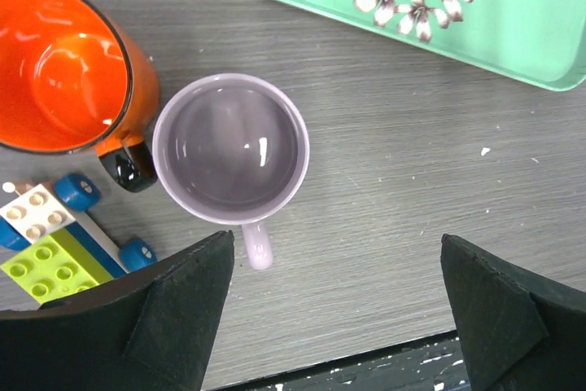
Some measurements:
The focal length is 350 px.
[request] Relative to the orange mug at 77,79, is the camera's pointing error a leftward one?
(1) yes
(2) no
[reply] (2) no
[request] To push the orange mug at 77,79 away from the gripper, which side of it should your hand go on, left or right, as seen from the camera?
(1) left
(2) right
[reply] (2) right
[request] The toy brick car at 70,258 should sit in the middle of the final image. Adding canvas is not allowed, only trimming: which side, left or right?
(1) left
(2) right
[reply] (2) right
